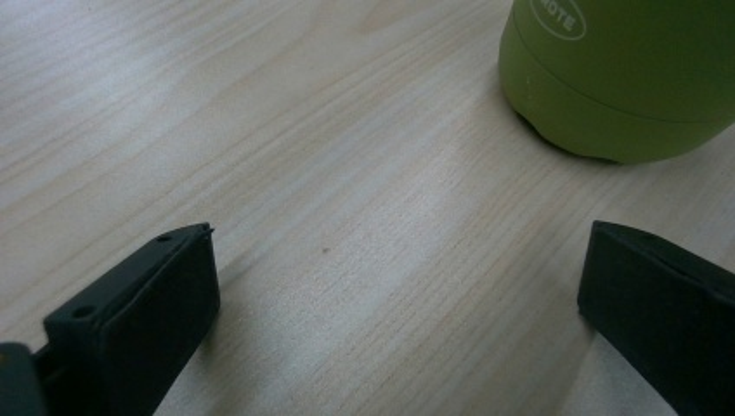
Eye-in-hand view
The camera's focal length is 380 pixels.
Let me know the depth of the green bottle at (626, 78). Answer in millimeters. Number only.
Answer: 87
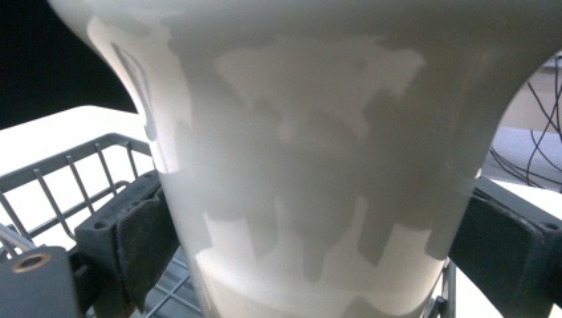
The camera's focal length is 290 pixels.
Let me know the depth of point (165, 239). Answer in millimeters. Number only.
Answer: 76
